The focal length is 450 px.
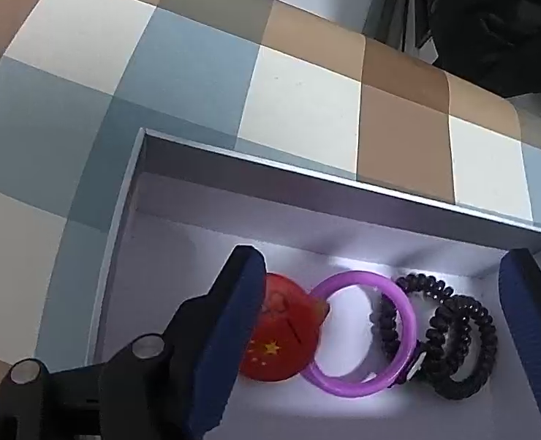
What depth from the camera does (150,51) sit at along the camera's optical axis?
0.21m

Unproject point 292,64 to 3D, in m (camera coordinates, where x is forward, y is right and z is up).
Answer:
(0.239, 0.011, 0.085)

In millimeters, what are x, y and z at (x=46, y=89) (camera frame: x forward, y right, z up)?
(186, -107, 54)

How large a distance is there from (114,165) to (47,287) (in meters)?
0.06

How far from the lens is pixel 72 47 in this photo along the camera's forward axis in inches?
7.74

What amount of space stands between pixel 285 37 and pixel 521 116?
0.18 metres

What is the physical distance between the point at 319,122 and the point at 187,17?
94mm

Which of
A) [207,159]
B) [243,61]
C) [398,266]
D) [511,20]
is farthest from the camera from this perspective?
[511,20]

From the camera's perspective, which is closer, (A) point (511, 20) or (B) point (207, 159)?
(B) point (207, 159)

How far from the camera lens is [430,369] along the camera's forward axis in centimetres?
18.0

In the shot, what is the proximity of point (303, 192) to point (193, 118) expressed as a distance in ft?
0.27

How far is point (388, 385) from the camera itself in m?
0.17

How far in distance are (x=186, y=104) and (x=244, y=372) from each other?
0.12 meters

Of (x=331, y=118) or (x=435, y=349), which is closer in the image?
(x=435, y=349)

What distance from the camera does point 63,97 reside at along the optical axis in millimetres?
188

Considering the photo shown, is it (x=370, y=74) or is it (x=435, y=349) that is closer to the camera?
(x=435, y=349)

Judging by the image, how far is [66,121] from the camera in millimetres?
185

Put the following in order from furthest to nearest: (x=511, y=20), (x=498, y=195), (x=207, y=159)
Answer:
1. (x=511, y=20)
2. (x=498, y=195)
3. (x=207, y=159)

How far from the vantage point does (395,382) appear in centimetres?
17.3

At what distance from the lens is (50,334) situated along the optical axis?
0.510ft

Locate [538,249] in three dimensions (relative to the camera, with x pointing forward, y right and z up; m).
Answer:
(0.181, 0.121, -0.017)

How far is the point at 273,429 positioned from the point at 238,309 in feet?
0.28

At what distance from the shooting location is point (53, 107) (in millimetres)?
185
